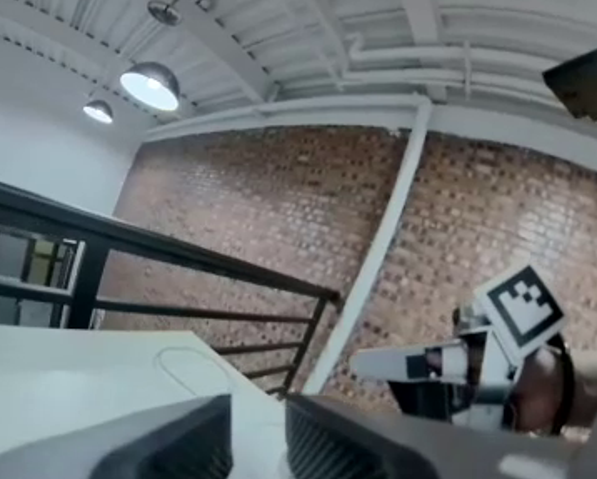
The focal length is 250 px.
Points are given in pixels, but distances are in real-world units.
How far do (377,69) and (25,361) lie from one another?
9.129 ft

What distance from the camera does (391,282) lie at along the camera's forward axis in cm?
167.3

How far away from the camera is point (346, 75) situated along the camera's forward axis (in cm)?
191.6

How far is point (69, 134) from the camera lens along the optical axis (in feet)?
11.80

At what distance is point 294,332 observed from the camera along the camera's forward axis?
1.90m

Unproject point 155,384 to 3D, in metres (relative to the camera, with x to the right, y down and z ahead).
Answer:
(-0.240, 0.251, 0.340)

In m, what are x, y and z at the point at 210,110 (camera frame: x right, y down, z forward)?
(-1.389, -2.212, 3.863)

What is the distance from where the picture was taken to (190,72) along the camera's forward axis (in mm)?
3037

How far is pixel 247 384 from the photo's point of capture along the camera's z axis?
48.6 centimetres

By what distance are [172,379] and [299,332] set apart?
158.1 cm

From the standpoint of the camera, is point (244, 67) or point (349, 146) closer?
point (349, 146)

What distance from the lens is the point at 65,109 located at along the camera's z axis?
3.40 meters

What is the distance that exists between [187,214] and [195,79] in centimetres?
203.9

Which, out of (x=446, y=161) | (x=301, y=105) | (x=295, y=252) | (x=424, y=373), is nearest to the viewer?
(x=424, y=373)

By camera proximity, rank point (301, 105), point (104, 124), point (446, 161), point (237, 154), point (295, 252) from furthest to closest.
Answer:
point (104, 124) → point (237, 154) → point (301, 105) → point (295, 252) → point (446, 161)

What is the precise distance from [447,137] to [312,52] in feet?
4.84

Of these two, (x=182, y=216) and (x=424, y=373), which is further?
(x=182, y=216)

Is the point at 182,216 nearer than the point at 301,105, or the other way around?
the point at 301,105

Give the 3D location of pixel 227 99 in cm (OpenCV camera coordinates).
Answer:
(-101.0, -219.7, 355.5)

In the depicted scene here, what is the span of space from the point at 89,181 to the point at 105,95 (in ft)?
6.14

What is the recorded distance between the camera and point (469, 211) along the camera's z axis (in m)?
1.56

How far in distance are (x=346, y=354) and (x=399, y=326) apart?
0.41m

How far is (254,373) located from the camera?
4.173 ft
